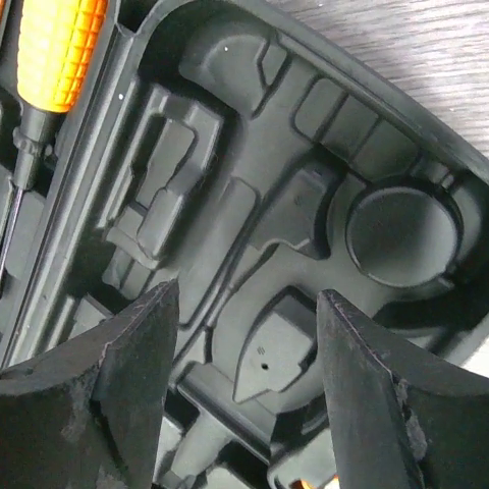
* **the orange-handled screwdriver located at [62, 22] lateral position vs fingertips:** Left 6.4 cm
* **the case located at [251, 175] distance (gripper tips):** 4.7 cm
